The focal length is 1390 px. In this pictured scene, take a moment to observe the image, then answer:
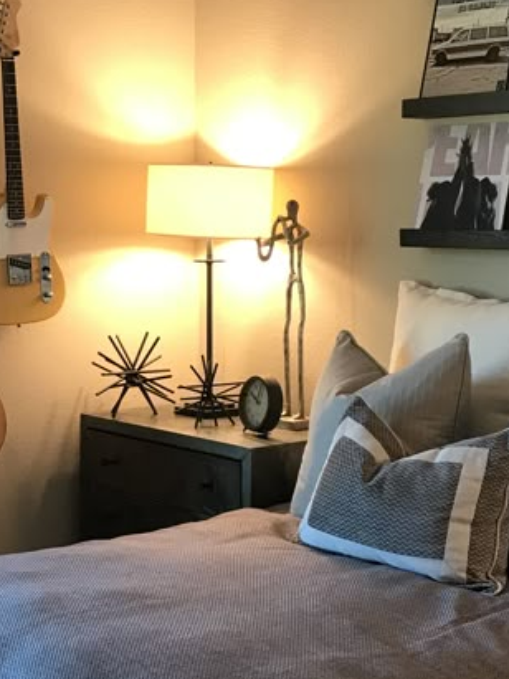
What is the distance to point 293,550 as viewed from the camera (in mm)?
2765

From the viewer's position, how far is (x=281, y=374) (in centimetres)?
414

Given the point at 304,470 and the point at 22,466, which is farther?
the point at 22,466

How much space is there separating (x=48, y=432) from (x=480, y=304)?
1.42 metres

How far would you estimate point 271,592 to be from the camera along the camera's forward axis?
8.12ft

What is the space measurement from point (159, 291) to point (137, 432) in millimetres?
616

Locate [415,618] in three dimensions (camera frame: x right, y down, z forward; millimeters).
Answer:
(273, 474, 2359)

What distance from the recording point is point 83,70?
408 cm

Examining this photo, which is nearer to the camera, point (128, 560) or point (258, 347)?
point (128, 560)

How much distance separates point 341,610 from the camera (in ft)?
7.82

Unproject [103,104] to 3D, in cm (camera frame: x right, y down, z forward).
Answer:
(-45, -70, 412)

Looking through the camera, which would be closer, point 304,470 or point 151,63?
point 304,470

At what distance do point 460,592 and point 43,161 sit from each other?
203 centimetres

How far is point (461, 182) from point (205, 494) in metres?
1.04

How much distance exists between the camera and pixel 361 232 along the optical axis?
3.85m

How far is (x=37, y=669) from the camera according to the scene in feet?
6.83

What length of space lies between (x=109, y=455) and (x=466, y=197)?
4.14 feet

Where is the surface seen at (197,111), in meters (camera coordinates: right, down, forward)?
(-0.18, -0.72, 4.37)

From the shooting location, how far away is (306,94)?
4.00 meters

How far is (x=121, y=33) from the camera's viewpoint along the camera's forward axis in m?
4.16

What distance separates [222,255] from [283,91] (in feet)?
1.84

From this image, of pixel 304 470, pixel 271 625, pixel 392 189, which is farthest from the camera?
pixel 392 189

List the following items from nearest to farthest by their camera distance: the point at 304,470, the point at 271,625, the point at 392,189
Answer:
the point at 271,625 → the point at 304,470 → the point at 392,189
